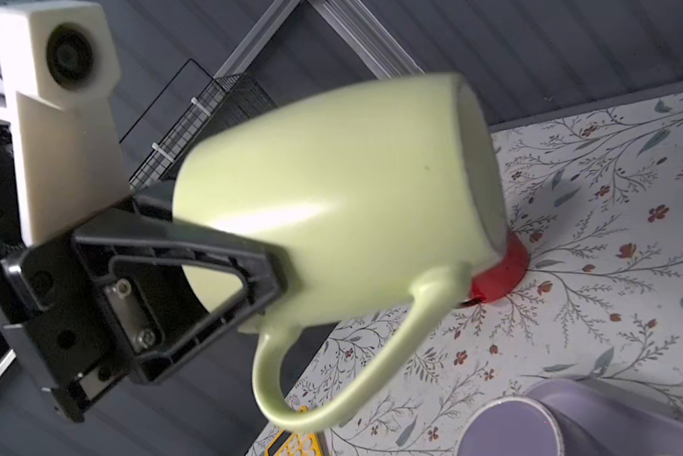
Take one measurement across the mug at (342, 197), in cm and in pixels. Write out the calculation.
True span ≈ 8.5 cm
Edge pixels: (299, 101), (413, 353)
Apparent span = sqrt((413 - 299)^2 + (353 - 101)^2) = 277 px
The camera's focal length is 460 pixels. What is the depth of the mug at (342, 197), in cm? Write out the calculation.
Distance from the camera = focal length * true span / apparent span = 460 * 8.5 / 277 = 14.1 cm
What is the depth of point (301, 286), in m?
0.153
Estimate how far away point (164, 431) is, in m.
0.761
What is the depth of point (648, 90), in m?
0.533
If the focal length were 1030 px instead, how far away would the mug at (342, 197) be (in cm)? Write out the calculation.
Distance from the camera = focal length * true span / apparent span = 1030 * 8.5 / 277 = 31.6 cm
